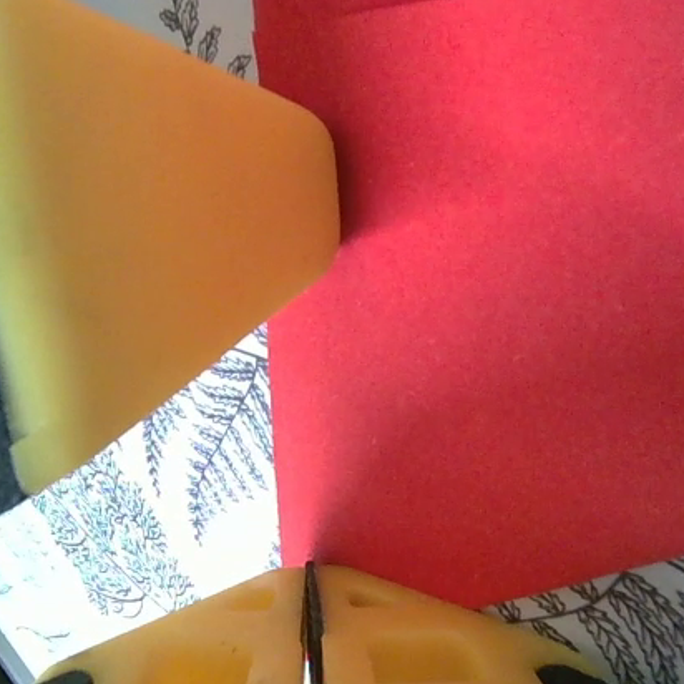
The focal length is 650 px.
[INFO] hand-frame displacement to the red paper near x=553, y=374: right 21 mm; up 44 mm; back 17 mm
